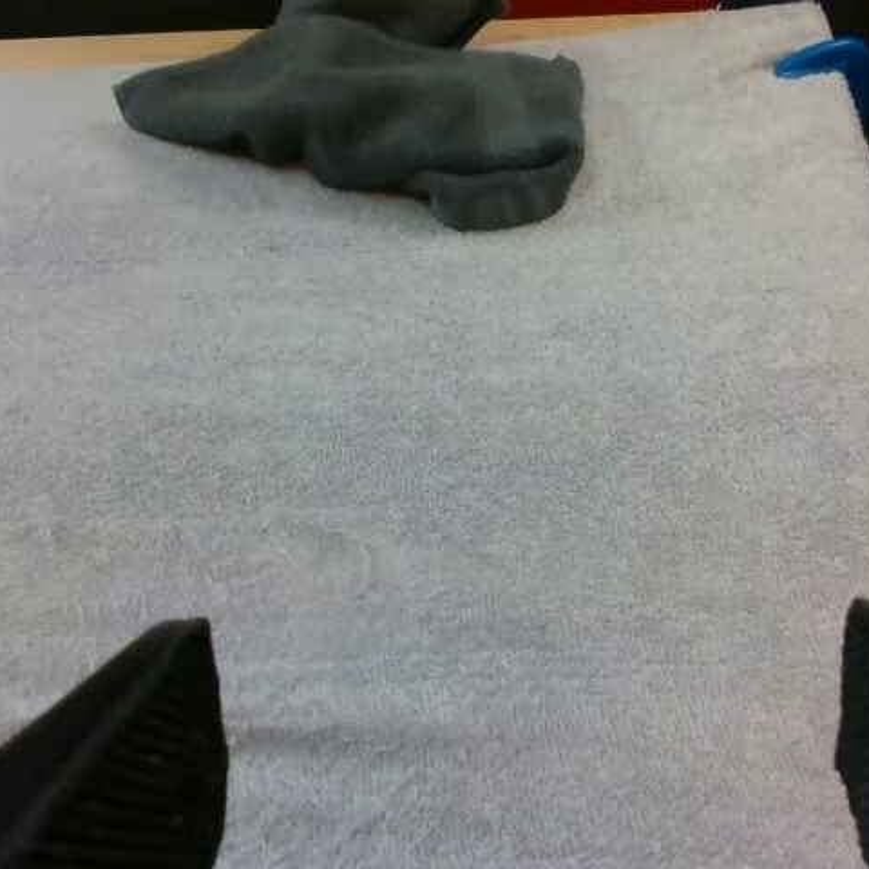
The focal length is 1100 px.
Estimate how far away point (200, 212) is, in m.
0.566
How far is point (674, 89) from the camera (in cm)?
62.5
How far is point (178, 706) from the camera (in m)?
0.099
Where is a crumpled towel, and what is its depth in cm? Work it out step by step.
Position in the image: (377, 100)
Edges: (124, 115), (582, 115)
Size in the image = 582 − 124 = 458 px
Real size ≈ 25.3 cm
Distance from the camera = focal length × real size / size in the image = 1100 × 25.3 / 458 = 60.8 cm
